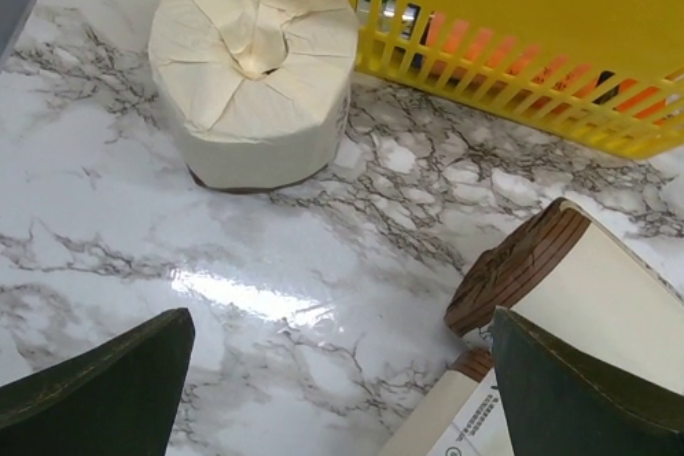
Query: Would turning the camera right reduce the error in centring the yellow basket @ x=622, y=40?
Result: yes
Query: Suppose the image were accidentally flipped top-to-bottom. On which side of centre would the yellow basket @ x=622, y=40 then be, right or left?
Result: right
